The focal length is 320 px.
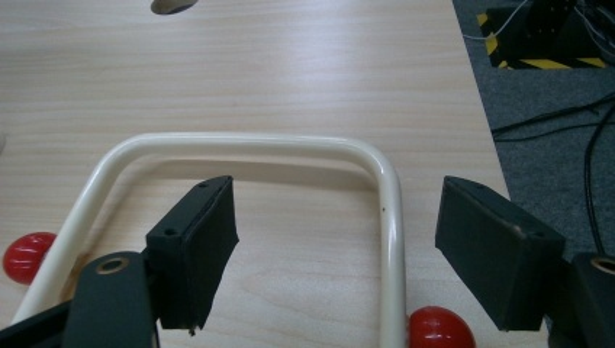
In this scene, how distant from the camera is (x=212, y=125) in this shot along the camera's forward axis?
20.8cm

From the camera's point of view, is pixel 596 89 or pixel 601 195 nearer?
pixel 601 195

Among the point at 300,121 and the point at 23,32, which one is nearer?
the point at 300,121

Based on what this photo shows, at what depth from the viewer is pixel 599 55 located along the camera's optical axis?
1098 millimetres

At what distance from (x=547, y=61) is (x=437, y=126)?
1.282 metres

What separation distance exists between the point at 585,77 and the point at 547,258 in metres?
1.387

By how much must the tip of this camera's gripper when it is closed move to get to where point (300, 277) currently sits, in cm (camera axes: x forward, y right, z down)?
(3.5, -1.2, 4.2)

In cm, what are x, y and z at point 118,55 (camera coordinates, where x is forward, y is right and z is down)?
(26.7, -16.1, -10.1)

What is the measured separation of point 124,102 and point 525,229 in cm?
25.5

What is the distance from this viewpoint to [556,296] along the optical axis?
6.7 cm

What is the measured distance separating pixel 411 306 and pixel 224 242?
89mm

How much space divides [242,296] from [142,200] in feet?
0.280

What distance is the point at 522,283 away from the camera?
2.66 inches

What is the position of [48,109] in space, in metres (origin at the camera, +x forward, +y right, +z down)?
(0.238, -0.197, -0.049)

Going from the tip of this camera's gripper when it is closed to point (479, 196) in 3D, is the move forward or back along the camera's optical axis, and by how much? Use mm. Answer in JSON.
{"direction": "back", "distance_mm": 29}

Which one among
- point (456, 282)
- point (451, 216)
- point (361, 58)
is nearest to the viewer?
point (451, 216)

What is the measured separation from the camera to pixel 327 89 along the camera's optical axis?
0.214 meters

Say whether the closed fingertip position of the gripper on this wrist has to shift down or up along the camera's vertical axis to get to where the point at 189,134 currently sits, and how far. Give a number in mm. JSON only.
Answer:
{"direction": "up", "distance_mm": 29}

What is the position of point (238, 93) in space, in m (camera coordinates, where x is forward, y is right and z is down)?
(0.222, -0.048, -0.057)

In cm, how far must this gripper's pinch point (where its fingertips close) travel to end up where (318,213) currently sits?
5.4

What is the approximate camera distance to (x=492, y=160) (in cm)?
16.9

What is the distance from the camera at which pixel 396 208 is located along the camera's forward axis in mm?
136

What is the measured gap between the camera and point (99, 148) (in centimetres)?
21.0

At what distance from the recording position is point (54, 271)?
14.4 centimetres

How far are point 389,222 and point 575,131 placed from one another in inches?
45.32

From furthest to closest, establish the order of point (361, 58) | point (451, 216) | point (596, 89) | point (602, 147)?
point (596, 89) → point (602, 147) → point (361, 58) → point (451, 216)

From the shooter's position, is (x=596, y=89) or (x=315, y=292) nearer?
(x=315, y=292)
